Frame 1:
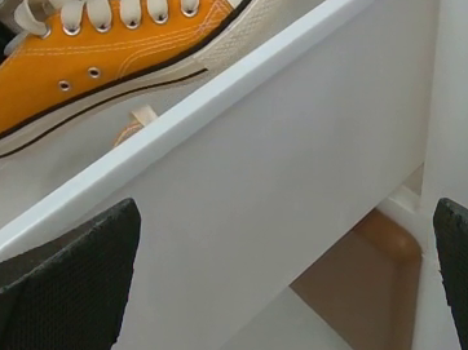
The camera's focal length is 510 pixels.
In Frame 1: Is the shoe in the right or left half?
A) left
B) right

A)

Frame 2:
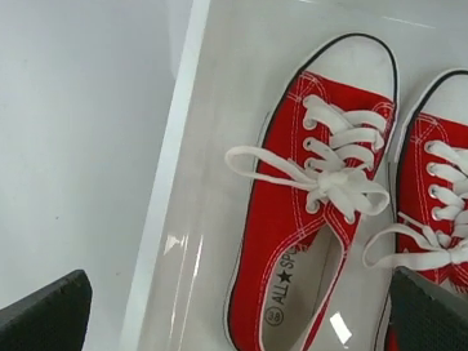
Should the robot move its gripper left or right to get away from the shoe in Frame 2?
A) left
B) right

A)

